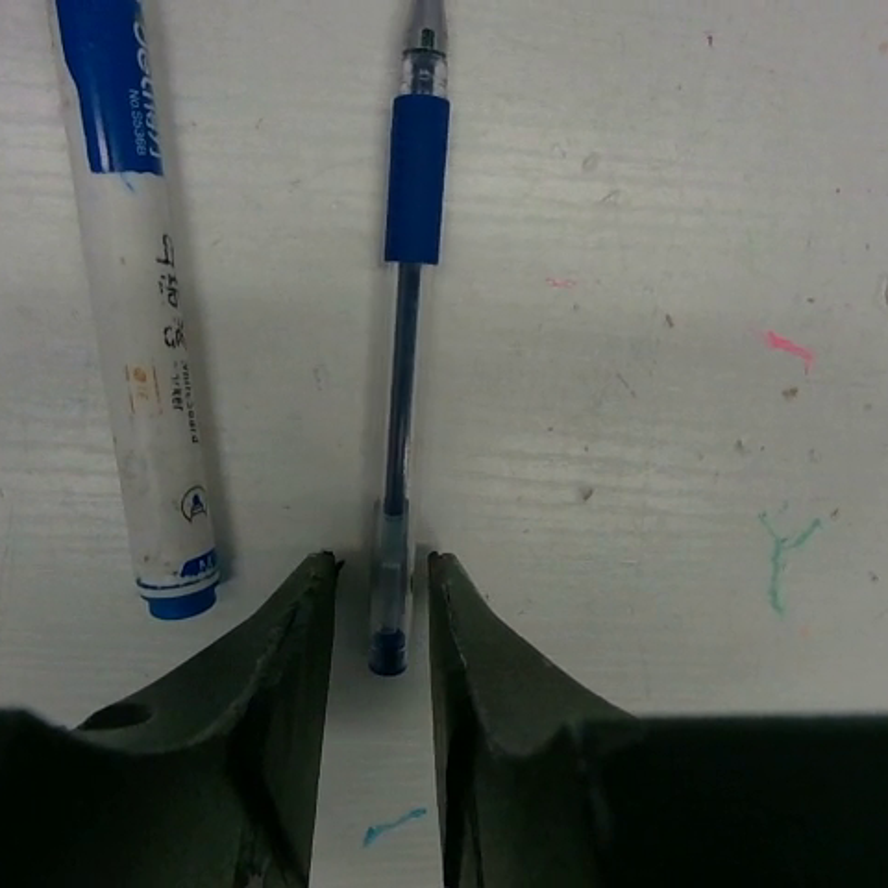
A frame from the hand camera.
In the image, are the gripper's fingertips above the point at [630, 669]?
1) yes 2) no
1) yes
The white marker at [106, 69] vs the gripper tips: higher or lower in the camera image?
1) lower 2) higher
2) higher
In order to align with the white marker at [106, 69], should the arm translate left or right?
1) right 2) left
2) left
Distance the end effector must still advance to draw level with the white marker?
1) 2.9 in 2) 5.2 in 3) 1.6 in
3) 1.6 in
